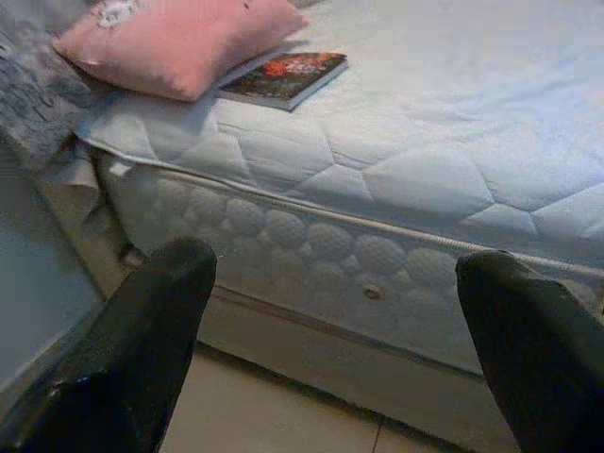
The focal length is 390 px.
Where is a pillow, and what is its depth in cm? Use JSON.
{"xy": [162, 47], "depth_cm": 55.3}
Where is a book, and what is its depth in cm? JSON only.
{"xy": [279, 84], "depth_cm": 60.2}
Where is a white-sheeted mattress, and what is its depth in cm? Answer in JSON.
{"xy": [456, 142], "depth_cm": 44.0}
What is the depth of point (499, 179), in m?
0.400
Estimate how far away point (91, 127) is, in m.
0.641
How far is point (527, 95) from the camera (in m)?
0.501
